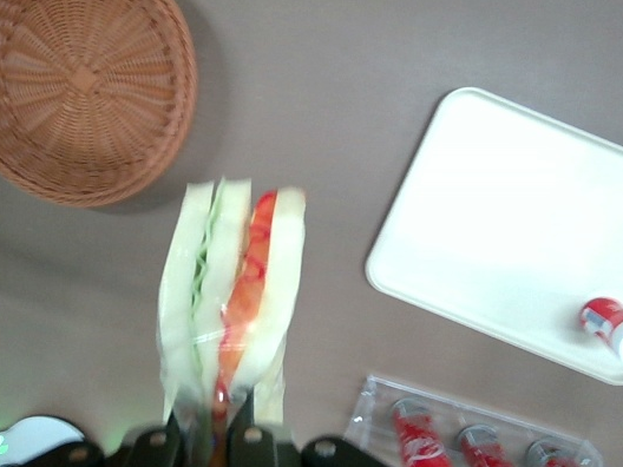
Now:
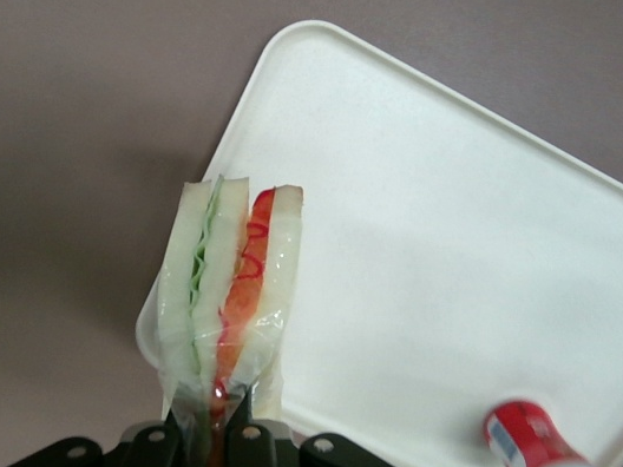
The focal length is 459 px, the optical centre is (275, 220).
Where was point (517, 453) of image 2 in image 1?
[605, 321]
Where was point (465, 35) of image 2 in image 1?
[551, 86]
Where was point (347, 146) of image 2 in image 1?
[486, 152]
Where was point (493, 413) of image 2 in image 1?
[586, 306]
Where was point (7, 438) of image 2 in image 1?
hidden
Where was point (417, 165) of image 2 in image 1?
[527, 160]
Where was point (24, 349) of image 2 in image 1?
hidden
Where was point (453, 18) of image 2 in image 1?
[543, 77]
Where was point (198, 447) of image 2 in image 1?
on the gripper
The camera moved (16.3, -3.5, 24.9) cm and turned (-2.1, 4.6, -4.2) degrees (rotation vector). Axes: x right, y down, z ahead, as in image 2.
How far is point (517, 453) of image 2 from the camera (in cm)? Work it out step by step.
In image 1: (605, 321)
Lens distortion: small
Without the rotation = (605, 321) rotated by (2.1, -4.6, 4.2) degrees = (543, 320)
Disparity in y = 320 − 453 = -133 px
Pixels from centre = 320 − 220 = 100 px
Depth = (focal length × move down − pixels from centre × move ahead) ÷ disparity = (459 × (-3.5) − 100 × 24.9) ÷ (-133) = (-1606.5 − 2490) ÷ (-133) = -4096.5 ÷ (-133) = 30.8 cm
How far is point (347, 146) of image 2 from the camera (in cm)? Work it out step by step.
In image 1: (486, 152)
Lens distortion: small
Without the rotation = (486, 152) rotated by (2.1, -4.6, 4.2) degrees = (449, 151)
Disparity in x = 449 − 347 = 102 px
Pixels from centre = 449 − 275 = 174 px
Depth = (focal length × move right − pixels from centre × move ahead) ÷ disparity = (459 × 16.3 − 174 × 24.9) ÷ 102 = (7481.7 − 4332.6) ÷ 102 = 3149.1 ÷ 102 = 30.9 cm
